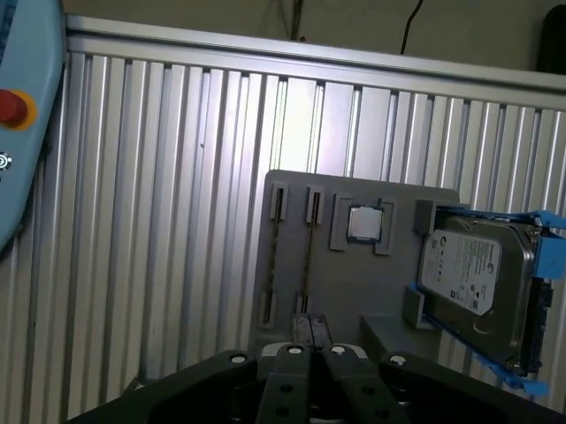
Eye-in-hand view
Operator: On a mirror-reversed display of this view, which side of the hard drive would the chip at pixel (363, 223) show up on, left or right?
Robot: right
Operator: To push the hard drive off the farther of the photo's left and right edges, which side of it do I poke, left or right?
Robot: right
